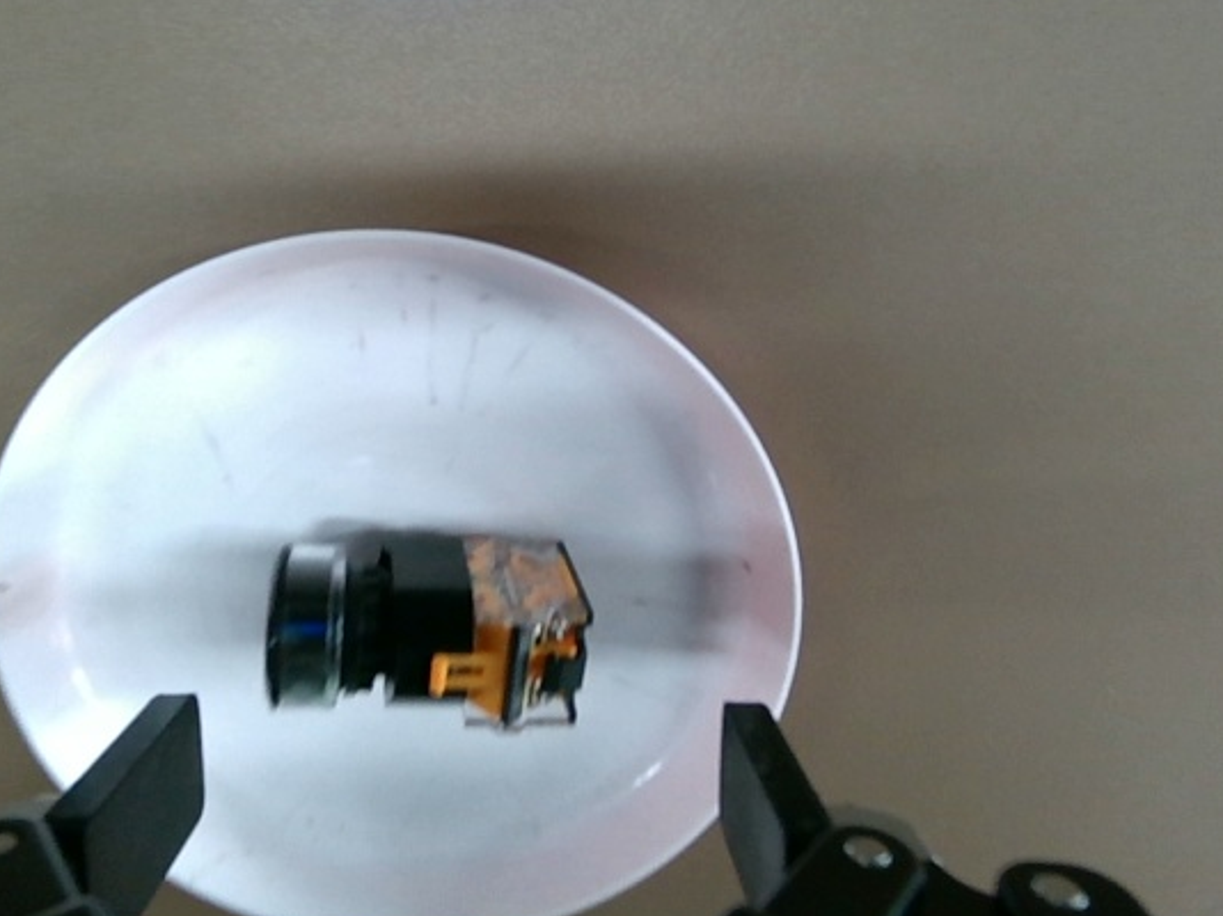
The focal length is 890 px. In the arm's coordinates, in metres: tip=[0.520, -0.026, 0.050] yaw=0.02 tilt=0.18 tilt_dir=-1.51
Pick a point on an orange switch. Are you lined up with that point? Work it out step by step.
Orange switch: at (427, 626)
Where the gripper would land: (474, 657)
Gap right in the image ≈ -0.009 m
Gap up in the image ≈ 0.007 m
Image right, in the arm's axes = (cos(yaw), sin(yaw)) = (cos(0.02), sin(0.02)) = (1.000, 0.020)
Image up, in the arm's axes = (-sin(yaw), cos(yaw)) = (-0.020, 1.000)
Move = gap right × image right + gap up × image up = -0.009 × (1.000, 0.020) + 0.007 × (-0.020, 1.000) = (-0.009, 0.007) m
Goal = tip + move = (0.520, -0.026) + (-0.009, 0.007) = (0.511, -0.019) m
Distance to move = √((-0.009)² + 0.007²) = 0.011 m
Lined up (within 0.02 m)? 0.011 < 0.02, so yes
